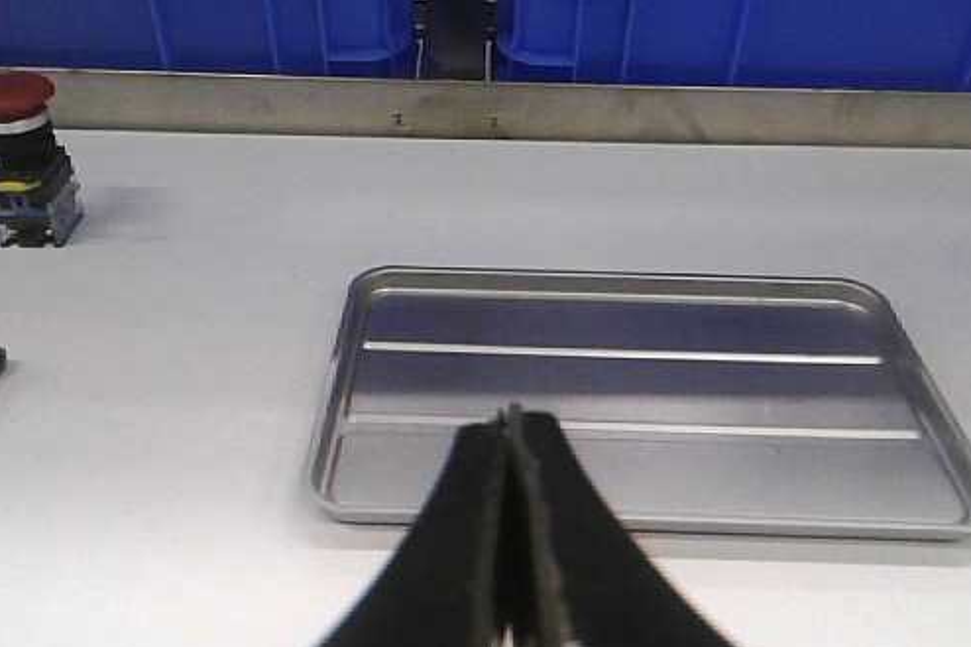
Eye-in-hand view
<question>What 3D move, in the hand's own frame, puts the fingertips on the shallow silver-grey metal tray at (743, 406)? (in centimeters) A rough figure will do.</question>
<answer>Right 9 cm; down 13 cm; forward 23 cm.</answer>
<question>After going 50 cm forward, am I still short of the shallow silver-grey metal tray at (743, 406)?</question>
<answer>No.</answer>
